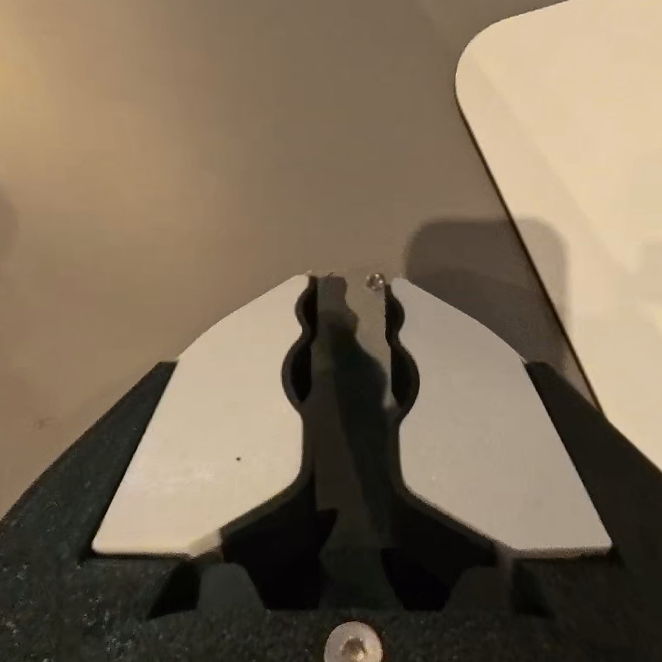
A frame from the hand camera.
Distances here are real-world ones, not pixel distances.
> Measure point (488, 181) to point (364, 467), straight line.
approx. 101 millimeters
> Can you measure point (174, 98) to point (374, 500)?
approx. 155 millimeters
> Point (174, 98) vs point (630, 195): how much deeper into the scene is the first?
approx. 28 millimeters
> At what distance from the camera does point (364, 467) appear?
approx. 138 millimeters
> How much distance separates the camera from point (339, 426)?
approx. 142 millimeters
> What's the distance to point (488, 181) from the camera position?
approx. 158 millimeters
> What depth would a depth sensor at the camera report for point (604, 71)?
approx. 161 millimeters
